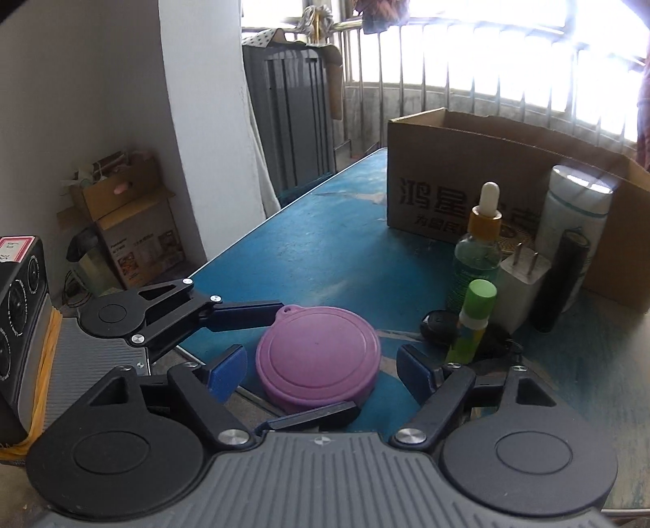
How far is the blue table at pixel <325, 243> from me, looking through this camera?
299 mm.

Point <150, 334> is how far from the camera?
134 mm.

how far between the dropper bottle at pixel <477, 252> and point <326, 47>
1328 mm.

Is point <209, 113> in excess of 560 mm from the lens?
Yes.

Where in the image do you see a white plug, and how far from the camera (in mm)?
<522, 284>, 151 mm

